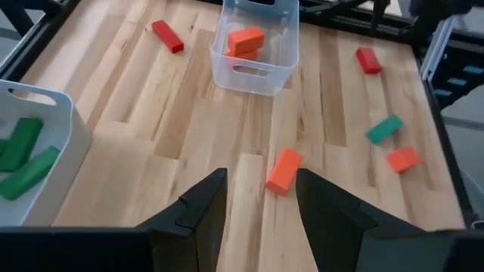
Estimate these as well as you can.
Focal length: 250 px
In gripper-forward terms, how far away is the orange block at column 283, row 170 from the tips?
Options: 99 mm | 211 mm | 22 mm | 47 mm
211 mm
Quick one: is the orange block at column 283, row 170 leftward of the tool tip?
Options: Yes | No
No
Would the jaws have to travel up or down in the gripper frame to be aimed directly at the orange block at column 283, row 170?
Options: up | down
down
